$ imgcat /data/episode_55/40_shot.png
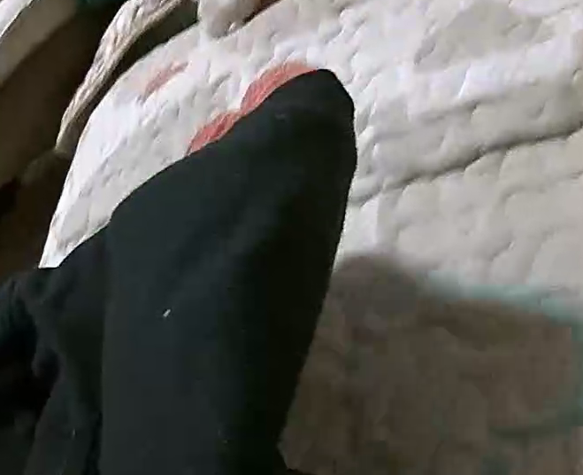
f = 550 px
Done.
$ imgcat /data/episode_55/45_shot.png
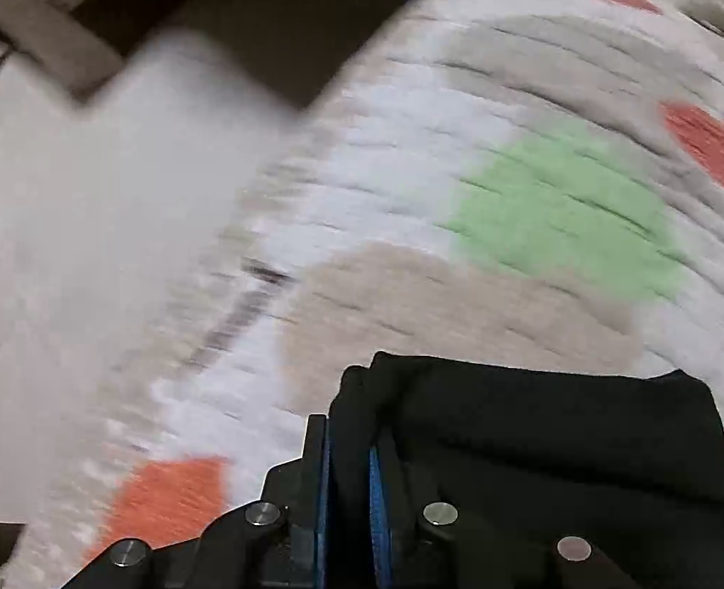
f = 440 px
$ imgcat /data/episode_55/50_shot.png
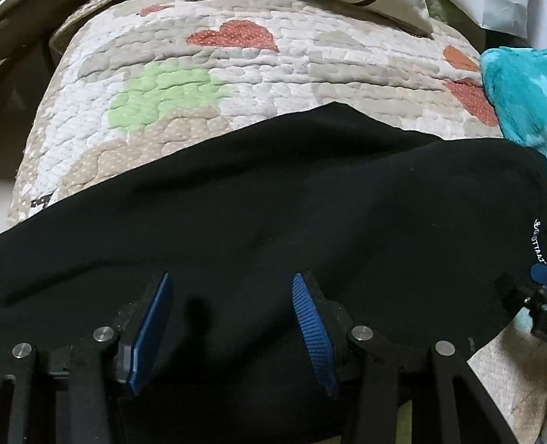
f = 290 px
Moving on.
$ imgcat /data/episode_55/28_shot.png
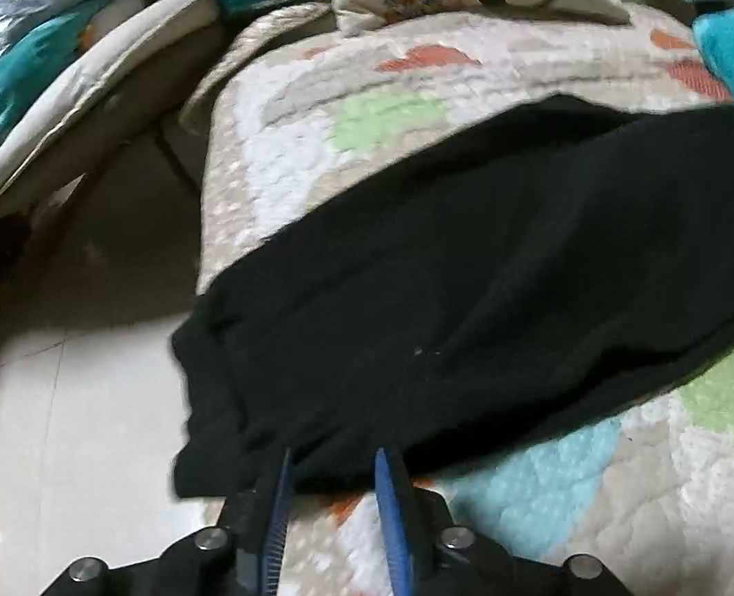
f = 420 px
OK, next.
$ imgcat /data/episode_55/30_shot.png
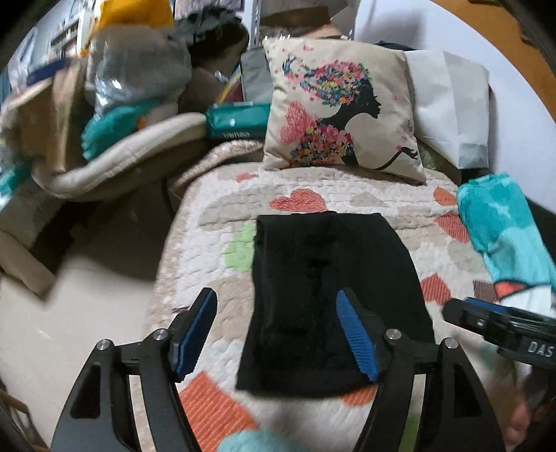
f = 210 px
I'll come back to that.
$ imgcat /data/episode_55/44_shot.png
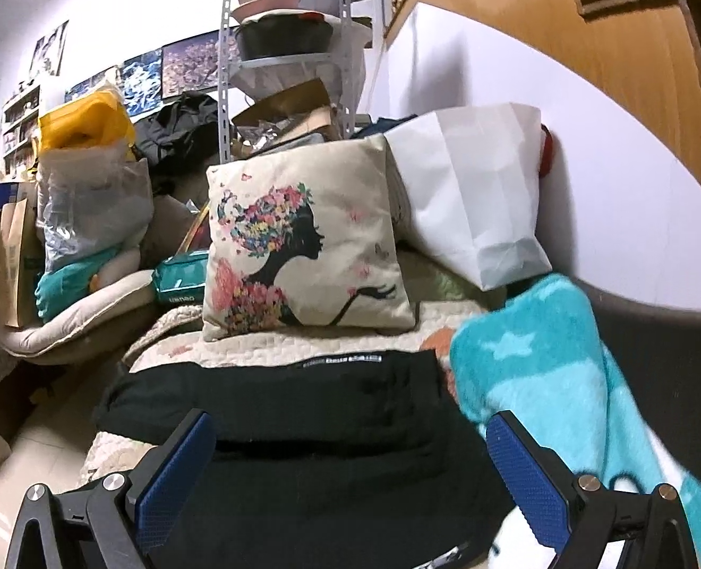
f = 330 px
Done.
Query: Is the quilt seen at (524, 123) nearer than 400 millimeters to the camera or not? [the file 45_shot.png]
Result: Yes.
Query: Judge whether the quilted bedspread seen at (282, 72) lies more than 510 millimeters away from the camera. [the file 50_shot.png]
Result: No.
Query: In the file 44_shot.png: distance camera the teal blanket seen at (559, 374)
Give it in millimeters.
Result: 264
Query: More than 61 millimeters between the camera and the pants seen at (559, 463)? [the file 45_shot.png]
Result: Yes.
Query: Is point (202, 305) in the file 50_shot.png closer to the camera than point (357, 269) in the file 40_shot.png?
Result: Yes.
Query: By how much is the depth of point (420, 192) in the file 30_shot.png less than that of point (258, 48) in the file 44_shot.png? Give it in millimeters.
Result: 398
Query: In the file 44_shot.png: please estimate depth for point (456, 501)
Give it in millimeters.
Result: 248
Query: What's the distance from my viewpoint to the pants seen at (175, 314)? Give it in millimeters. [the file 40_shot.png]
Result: 112
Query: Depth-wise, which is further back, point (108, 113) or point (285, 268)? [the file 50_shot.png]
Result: point (108, 113)
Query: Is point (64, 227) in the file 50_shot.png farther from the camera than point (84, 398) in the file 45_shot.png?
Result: No.
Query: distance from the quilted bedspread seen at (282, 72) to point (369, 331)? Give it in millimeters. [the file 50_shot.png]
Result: 235
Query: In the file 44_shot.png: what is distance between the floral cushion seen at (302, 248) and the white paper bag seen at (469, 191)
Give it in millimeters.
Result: 296
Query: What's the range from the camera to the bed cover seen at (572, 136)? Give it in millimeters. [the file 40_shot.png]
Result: 196
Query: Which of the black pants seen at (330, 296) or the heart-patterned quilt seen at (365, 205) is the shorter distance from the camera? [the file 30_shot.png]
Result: black pants
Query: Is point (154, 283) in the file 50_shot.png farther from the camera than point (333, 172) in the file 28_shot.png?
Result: No.
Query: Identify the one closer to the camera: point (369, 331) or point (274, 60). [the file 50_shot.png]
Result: point (369, 331)
